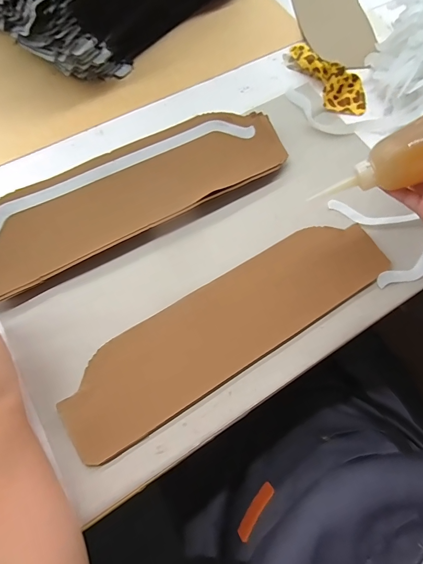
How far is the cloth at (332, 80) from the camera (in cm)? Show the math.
Edges: (287, 57), (366, 106)
Physical size: about 15.0 cm
Size in pixels = sqrt((366 - 287)^2 + (106 - 57)^2) = 93 px
Focal length: about 320 px
Depth = focal length * physical size / size in pixels = 320 * 15.0 / 93 = 51.6 cm
